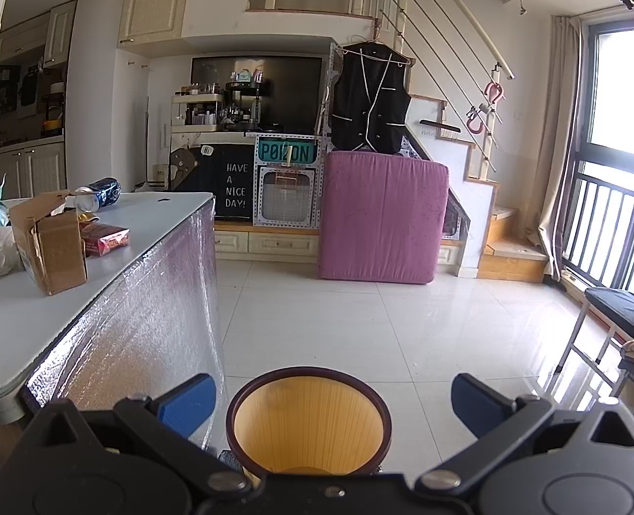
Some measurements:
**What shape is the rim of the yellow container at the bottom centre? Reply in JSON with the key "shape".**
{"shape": "round"}

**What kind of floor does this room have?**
The room has a floor of shiny, light-coloured tiles.

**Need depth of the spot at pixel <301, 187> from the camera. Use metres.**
2.21

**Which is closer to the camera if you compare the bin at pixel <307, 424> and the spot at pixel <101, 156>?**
bin at pixel <307, 424>

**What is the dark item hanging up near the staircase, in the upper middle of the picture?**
It is a black sleeveless garment, like a vest, with light trim.

